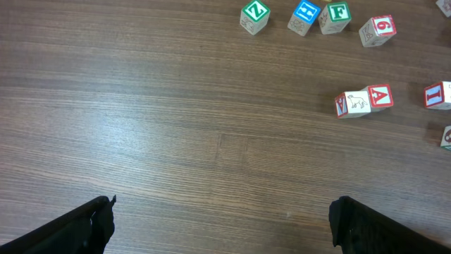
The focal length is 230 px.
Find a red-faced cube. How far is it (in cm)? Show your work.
Position in the image: (437, 92)
Opposite edges: (437, 83), (437, 109)
Apparent span = 109 - 83 = 26 px
Real span: about 3.4 cm
Distance = focal length * real span / apparent span = 230 * 3.4 / 26 = 30.1 cm
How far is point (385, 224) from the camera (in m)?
0.070
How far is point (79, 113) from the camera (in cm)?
31.8
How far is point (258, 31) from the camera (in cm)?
34.2
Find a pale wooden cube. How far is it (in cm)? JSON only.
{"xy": [353, 106], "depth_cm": 28.9}
